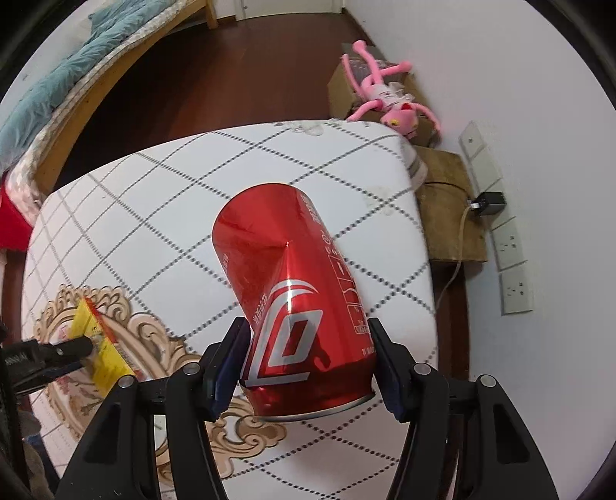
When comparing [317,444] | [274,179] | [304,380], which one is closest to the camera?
[304,380]

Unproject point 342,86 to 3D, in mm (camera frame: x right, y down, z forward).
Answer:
(112, -549, 593)

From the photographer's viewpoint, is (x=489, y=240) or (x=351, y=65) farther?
(x=351, y=65)

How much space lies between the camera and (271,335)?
0.080 meters

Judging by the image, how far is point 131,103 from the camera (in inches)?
34.75

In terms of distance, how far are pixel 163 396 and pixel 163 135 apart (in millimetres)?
1070

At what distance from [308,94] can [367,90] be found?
0.360 metres

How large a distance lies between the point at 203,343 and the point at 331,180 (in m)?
0.160

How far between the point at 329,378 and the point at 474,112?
61.3 centimetres

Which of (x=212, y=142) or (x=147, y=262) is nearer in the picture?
(x=147, y=262)

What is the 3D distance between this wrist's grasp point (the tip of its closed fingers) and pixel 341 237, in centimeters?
7.4

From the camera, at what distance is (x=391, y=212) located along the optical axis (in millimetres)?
178

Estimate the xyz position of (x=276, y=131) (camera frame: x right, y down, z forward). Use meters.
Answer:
(-0.029, -0.125, 0.203)

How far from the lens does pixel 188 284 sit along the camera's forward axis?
0.166 m

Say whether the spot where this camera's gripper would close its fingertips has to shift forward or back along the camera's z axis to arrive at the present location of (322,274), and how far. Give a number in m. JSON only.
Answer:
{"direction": "back", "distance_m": 0.042}

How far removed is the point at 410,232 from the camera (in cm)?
17.4

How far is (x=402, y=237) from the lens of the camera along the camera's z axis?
6.78 inches

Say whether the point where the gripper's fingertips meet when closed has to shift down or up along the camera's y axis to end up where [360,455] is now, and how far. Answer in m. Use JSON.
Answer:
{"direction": "down", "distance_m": 0.108}

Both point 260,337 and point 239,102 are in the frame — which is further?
point 239,102

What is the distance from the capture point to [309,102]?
0.787m

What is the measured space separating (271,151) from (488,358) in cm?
56.7

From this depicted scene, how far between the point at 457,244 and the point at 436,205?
0.295 feet

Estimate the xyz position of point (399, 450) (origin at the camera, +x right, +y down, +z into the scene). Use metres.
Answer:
(0.071, 0.145, 0.128)

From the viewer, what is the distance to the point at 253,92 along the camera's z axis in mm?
815

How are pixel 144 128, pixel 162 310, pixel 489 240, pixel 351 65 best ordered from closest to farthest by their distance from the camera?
pixel 162 310 → pixel 489 240 → pixel 351 65 → pixel 144 128

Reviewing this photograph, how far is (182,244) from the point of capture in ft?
0.574

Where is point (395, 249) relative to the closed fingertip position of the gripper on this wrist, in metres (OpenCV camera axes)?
(0.066, -0.046, 0.041)
